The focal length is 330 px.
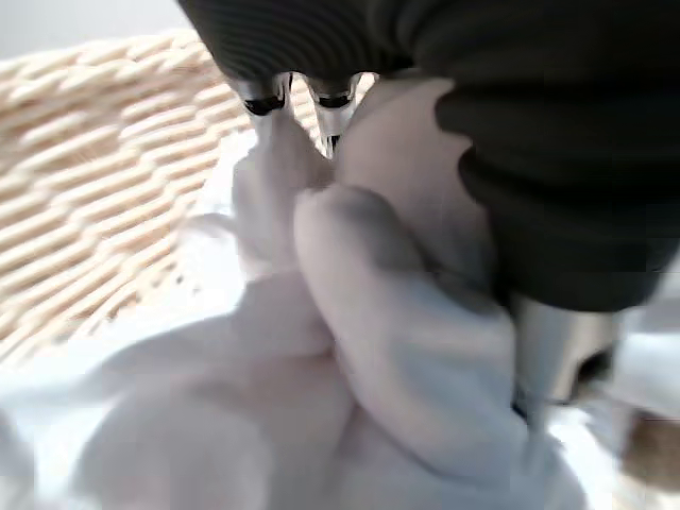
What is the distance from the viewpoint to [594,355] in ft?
0.249

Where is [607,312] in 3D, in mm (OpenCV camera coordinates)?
(50, 8, 65)

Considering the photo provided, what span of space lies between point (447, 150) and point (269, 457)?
0.073m

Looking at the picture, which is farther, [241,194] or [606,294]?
[241,194]

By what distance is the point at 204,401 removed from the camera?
78mm

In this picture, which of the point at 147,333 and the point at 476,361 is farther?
the point at 147,333

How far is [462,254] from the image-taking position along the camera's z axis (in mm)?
69

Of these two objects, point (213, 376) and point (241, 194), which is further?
point (241, 194)

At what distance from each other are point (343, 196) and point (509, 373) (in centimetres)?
5.2

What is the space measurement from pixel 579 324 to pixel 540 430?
33 millimetres

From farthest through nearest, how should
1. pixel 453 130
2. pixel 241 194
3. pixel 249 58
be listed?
pixel 241 194 → pixel 249 58 → pixel 453 130

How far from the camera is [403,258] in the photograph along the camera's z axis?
6.5cm

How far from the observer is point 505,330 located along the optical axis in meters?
0.067

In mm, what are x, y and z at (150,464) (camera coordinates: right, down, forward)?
(-43, 42, 74)

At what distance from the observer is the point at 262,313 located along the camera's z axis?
85mm

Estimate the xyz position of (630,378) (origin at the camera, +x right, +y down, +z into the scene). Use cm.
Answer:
(10.8, 4.0, 13.0)

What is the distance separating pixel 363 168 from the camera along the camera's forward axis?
7.7 centimetres

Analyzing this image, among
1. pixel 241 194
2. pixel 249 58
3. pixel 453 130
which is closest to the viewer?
pixel 453 130

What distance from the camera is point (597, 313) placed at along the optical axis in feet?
0.214

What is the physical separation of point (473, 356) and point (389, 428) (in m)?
0.023

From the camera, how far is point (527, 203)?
2.07 inches

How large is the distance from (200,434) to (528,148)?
0.084 meters

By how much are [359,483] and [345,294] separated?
3.9 cm
